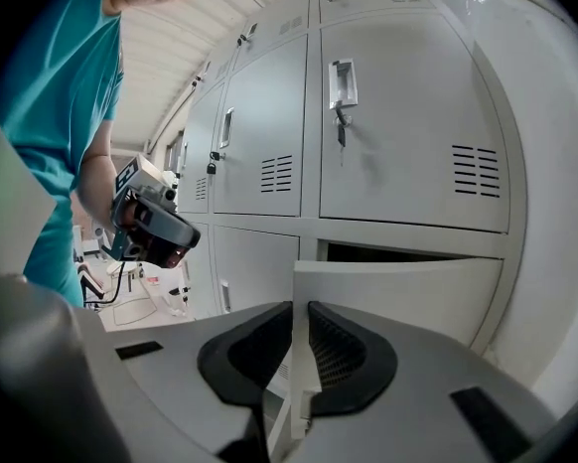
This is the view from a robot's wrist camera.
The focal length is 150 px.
How far into the scene is pixel 294,122, counting from the camera? In cm, please. No need to be exact. 22
For the log: distance between pixel 431,231 and pixel 213,121? In cm, please. No need to be exact. 57
Depth estimate for pixel 245,245, please. In cm, please. No need to be exact. 31
What is the Euclidean distance between pixel 359,229 and pixel 245,245? In cm, please. No need to be exact. 22
Tell me how far it is between pixel 248,255 and pixel 331,223. In cm, please. No need to be exact. 19
